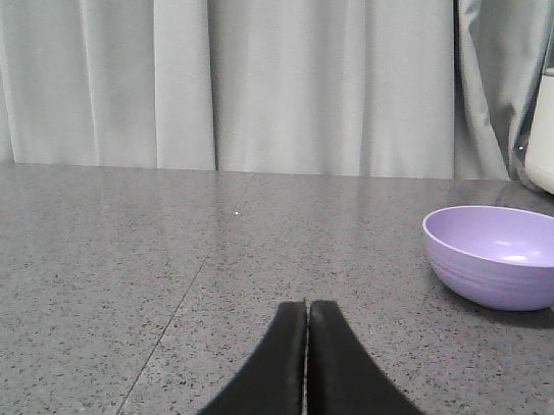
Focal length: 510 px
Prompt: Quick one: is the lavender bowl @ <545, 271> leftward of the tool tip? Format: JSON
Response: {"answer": false}

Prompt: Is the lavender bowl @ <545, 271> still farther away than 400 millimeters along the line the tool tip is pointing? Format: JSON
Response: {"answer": false}

